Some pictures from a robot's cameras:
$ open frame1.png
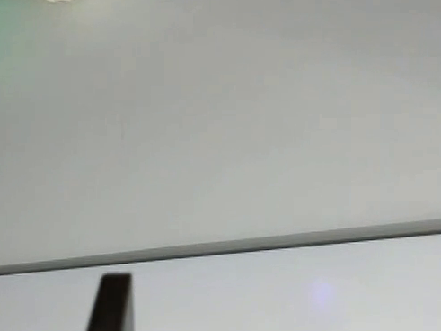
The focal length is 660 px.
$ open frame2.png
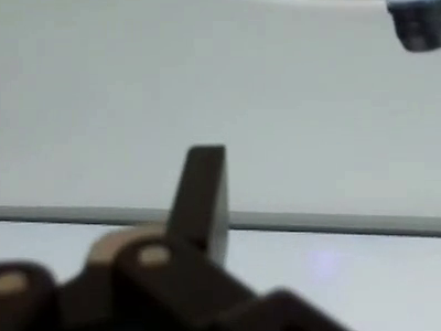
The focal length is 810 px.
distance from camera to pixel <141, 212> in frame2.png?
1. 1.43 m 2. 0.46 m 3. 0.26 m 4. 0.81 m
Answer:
1. 1.43 m
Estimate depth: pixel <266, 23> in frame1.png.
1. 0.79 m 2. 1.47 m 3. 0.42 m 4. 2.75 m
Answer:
2. 1.47 m
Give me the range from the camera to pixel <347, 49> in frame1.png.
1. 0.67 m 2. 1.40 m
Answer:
2. 1.40 m
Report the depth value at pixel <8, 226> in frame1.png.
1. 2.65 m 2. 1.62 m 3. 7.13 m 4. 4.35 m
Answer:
2. 1.62 m
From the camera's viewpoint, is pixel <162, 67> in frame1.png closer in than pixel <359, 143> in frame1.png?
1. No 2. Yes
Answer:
1. No
